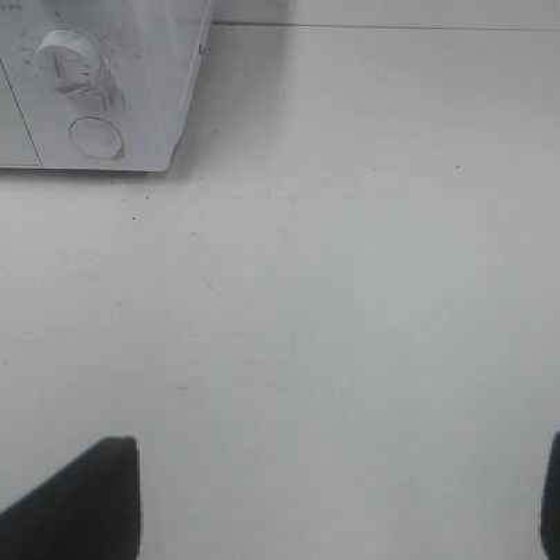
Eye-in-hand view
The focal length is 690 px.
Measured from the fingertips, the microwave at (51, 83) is 40.7 centimeters away.
